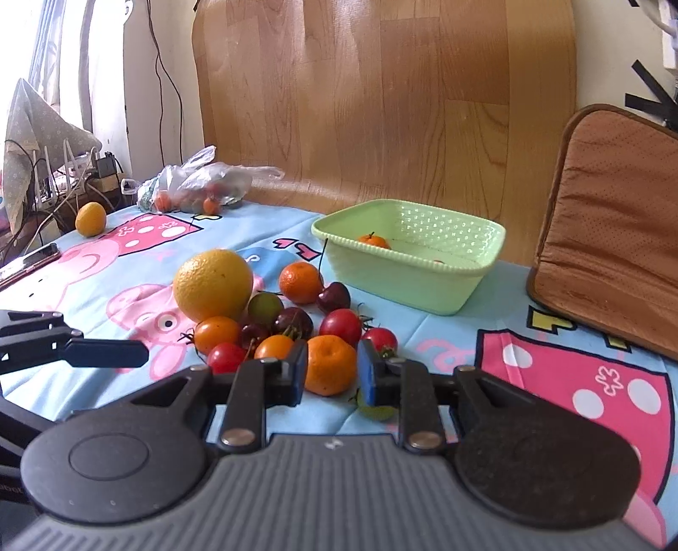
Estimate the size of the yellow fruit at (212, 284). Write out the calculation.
True size ≈ 4.9 cm
Edges: (211, 250), (214, 316)
Apparent size = sqrt((214 - 211)^2 + (316 - 250)^2) = 66 px
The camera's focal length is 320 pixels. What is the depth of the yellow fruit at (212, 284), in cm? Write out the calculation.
Depth = focal length * true size / apparent size = 320 * 4.9 / 66 = 23.8 cm
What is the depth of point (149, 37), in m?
0.570
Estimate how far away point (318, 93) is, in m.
0.470
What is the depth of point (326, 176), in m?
0.542
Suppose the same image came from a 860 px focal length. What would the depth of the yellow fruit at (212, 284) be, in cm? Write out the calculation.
Depth = focal length * true size / apparent size = 860 * 4.9 / 66 = 63.8 cm
